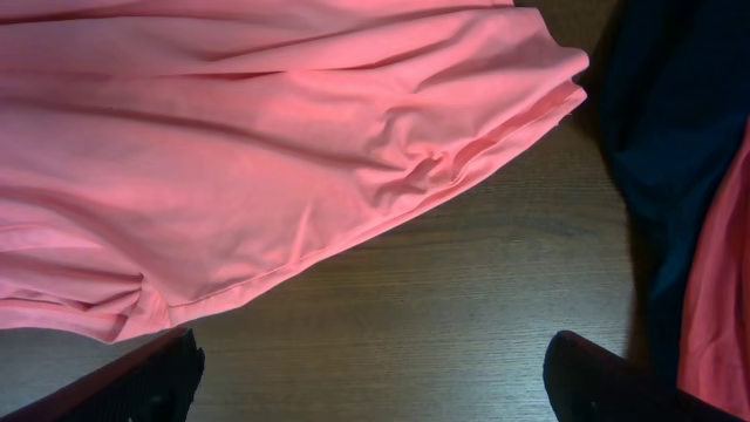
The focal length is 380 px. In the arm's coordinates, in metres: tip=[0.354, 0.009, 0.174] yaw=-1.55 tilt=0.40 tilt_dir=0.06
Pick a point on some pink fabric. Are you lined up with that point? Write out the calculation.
Pink fabric: at (236, 133)
Spot straight below the gripper: (377, 249)
Gap right in the picture ≈ -0.102 m
Gap up in the picture ≈ 0.084 m
Picture right, in the arm's axes = (cos(yaw), sin(yaw)) = (cos(-1.55), sin(-1.55)) = (0.021, -1.000)
Picture up, in the arm's axes = (-sin(yaw), cos(yaw)) = (1.000, 0.021)
Move = gap right × picture right + gap up × picture up = -0.102 × (0.021, -1.000) + 0.084 × (1.000, 0.021) = (0.082, 0.104) m
New position = tip + move = (0.354, 0.009) + (0.082, 0.104) = (0.436, 0.113) m
Distance to move = √(0.082² + 0.104²) = 0.132 m
Lined up (within 0.02 m)? 0.132 ≥ 0.02, so no
